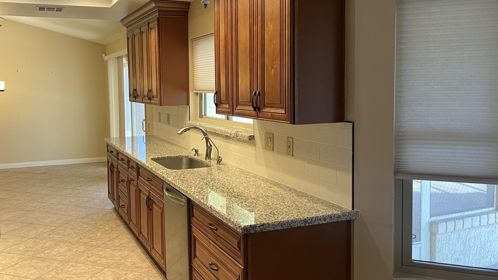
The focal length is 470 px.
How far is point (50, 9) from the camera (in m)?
4.976
